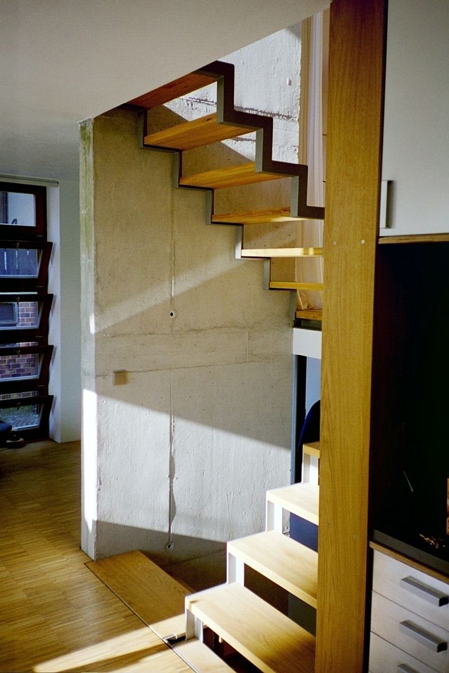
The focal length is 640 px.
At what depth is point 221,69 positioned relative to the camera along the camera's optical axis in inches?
121

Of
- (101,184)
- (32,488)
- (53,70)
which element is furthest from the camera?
(32,488)

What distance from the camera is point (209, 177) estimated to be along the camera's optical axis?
3.78 metres

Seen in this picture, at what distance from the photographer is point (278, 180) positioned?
4918mm

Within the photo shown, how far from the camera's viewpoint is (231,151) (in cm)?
457

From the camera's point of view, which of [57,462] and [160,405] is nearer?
[160,405]

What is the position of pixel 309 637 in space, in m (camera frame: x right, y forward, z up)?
(0.40, 3.00, -1.40)

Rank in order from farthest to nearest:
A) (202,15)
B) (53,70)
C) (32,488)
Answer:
(32,488), (53,70), (202,15)

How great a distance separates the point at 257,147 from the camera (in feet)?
10.5

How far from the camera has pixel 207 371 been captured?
458 cm

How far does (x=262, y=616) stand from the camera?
3.21 meters

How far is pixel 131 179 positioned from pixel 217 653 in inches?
115

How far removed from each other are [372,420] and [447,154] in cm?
94

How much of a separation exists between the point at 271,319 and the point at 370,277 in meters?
2.63

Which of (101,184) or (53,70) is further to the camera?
(101,184)

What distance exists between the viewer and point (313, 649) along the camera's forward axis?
9.50 ft

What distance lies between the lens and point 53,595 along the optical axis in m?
3.64

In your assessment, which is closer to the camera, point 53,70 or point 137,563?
point 53,70

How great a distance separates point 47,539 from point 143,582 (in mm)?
934

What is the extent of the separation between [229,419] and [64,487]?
169 cm

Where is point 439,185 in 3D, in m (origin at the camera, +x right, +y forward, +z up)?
(0.68, 2.03, 0.48)

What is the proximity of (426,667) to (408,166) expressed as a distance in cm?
169

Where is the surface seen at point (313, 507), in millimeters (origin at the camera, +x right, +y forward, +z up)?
(478, 3439, -914)
